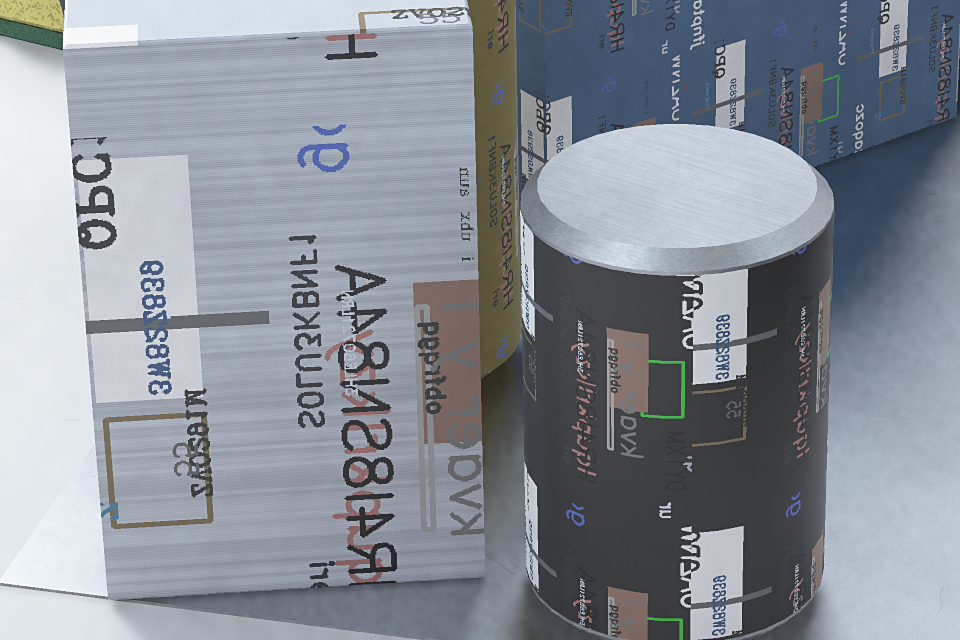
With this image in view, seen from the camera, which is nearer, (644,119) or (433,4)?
(433,4)

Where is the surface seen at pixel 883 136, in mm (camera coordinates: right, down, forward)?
(125, -57, 1121)

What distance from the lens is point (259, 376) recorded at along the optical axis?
87.5 centimetres

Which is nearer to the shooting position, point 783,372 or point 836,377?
point 783,372

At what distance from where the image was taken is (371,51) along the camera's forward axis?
2.744ft

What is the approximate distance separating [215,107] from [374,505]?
0.115 m

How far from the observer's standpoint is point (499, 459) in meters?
0.959

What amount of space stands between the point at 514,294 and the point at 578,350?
150 millimetres

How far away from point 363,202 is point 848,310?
21.9 centimetres

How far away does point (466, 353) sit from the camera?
2.875ft

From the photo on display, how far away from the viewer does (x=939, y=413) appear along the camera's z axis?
3.201ft

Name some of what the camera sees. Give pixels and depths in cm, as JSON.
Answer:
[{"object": "box", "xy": [279, 290], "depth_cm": 86.4}]

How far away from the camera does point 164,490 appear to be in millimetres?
888

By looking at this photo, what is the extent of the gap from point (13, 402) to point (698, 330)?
24.2cm

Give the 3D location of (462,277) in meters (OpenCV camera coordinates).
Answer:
(-0.004, -0.010, 0.866)

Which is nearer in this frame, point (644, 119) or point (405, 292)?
point (405, 292)

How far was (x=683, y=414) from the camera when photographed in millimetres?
840

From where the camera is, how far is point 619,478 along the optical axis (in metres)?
0.852
